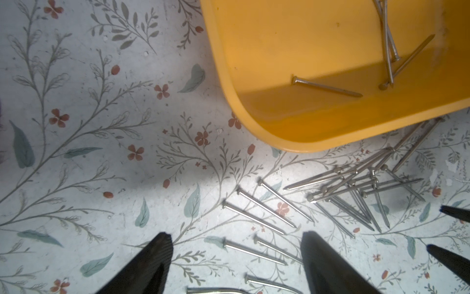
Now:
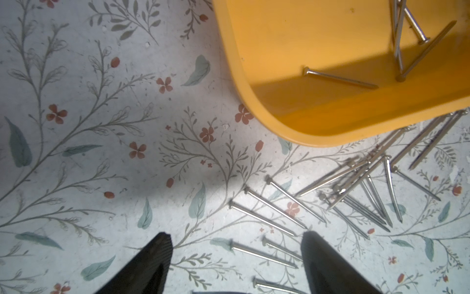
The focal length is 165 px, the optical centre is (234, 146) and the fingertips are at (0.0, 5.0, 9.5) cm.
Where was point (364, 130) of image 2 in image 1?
[349, 135]
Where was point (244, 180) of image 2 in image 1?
[237, 182]
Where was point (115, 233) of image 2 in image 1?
[113, 231]
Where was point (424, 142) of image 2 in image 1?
[406, 147]
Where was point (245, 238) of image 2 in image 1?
[237, 236]
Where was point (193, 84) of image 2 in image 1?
[188, 91]
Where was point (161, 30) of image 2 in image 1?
[159, 40]
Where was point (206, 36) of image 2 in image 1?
[201, 46]
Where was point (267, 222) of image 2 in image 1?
[258, 221]
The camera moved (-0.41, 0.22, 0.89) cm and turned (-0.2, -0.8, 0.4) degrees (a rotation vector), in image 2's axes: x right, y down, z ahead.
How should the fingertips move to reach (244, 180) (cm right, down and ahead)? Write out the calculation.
Match in image 1: (237, 182)
Lens distortion: small
Corrected for the turn = (237, 182) rotated by (0.2, 0.8, -0.4) degrees = (240, 181)
Parallax in x = 240 − 244 = -4 px, too small to triangulate
Depth by eye ≈ 14.8 cm
Right of the camera = (x − centre x) × depth ÷ focal length = (244 − 234) × 14.8 ÷ 165 = 0.9 cm
Down from the camera = (y − centre y) × depth ÷ focal length = (180 − 146) × 14.8 ÷ 165 = 3.0 cm
Offset = (right, down, depth) − fingertips = (0.9, 3.0, 14.8) − (0.0, 5.0, 9.5) = (0.9, -2.0, 5.3) cm
Would closing now pinch that exact spot? no
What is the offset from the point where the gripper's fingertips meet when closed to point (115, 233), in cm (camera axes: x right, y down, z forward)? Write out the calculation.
Match in image 1: (113, 231)
Lens distortion: small
Corrected for the turn = (113, 231) rotated by (0.2, 0.8, -0.4) degrees = (117, 230)
Parallax in y = 230 − 233 = -3 px, too small to triangulate
Depth by eye ≈ 14.0 cm
Right of the camera ≈ -10.1 cm
Down from the camera ≈ 6.9 cm
Offset = (right, down, depth) − fingertips = (-10.1, 6.9, 14.0) − (0.0, 5.0, 9.5) = (-10.1, 1.9, 4.5) cm
Would closing now pinch that exact spot? no
